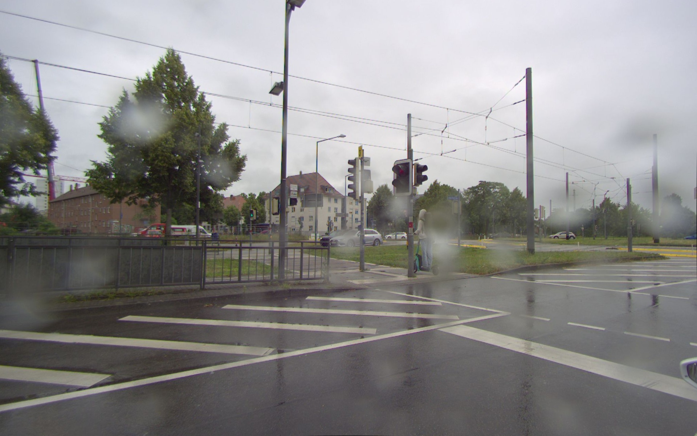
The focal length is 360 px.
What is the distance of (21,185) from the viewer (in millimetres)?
24306

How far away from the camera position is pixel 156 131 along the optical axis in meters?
23.7

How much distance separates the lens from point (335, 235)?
26.1 meters

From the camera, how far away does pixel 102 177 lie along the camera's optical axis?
25324mm

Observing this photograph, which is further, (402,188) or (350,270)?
(350,270)

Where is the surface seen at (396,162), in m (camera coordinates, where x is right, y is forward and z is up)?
(1.26, 10.00, 1.55)

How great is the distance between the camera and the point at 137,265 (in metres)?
6.53

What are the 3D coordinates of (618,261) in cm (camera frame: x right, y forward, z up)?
(1001, 1341, -146)

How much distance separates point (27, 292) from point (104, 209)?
271ft

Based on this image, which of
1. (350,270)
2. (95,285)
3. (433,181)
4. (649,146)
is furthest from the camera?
(433,181)

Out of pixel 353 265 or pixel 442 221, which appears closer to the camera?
pixel 353 265

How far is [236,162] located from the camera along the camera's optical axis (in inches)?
1144

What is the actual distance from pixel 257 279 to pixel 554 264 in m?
9.95

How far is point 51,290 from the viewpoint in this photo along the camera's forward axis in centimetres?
613

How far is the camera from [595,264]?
1248cm

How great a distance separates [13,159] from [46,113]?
3.96 m

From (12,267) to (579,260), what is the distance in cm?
1576

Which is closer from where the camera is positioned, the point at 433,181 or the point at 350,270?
the point at 350,270

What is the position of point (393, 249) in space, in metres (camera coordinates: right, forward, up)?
(2.48, 21.00, -1.65)

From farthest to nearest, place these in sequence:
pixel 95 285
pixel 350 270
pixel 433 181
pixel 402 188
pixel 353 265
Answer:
pixel 433 181 > pixel 353 265 > pixel 350 270 > pixel 402 188 > pixel 95 285

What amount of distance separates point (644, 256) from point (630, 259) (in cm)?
170

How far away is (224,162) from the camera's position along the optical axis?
28.8 meters

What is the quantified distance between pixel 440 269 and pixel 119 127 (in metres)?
25.2
